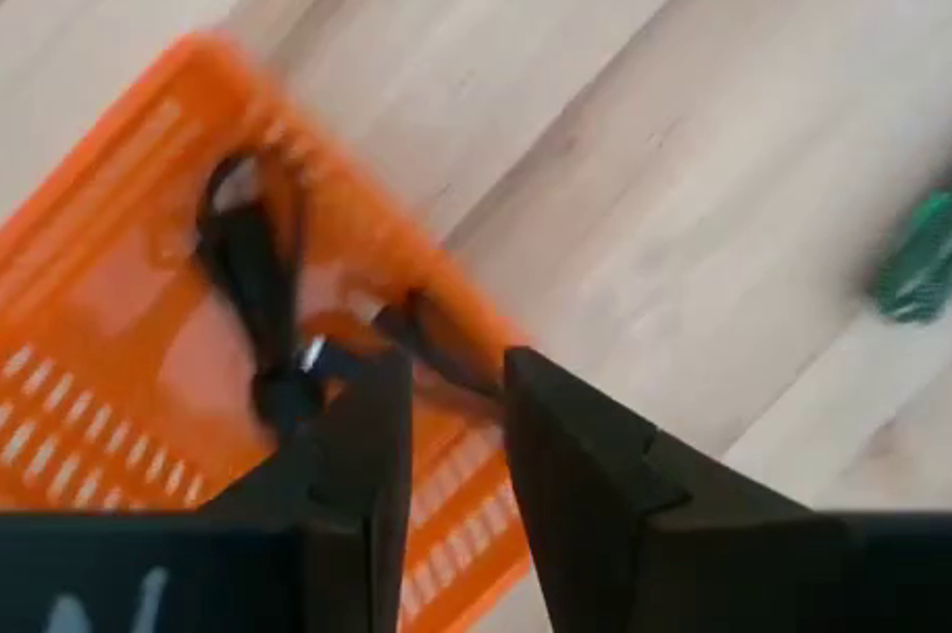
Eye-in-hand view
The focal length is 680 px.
I want to know the distance between the gripper fingertips and the orange basket at (42,402). Tell me briefly. Answer: 5.2 inches away.
